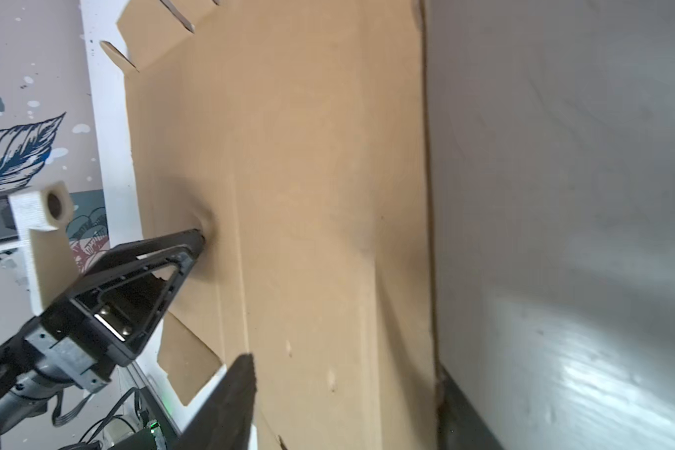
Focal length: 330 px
**Question:** What move in the plane normal to the approach direction makes the tool tip face the box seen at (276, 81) head-on, in cm? Positive means left and down.
**Answer:** 3.0, -5.1

**Question:** Can you tell how far the box is from the camera, in cm?
**Answer:** 18.2

